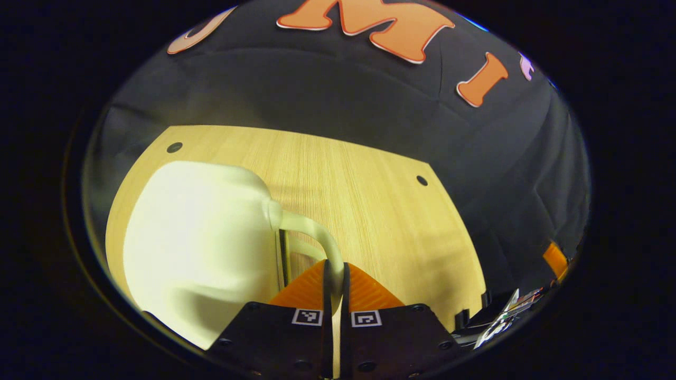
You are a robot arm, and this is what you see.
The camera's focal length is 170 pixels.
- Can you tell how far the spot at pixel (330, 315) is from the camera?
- I'd say 7 cm.
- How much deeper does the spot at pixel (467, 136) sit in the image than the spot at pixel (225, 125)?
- By about 10 cm.
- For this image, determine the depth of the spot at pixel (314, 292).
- The depth is 9 cm.
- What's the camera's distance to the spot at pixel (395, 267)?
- Close to 32 cm.
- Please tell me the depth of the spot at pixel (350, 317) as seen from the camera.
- I'd say 7 cm.
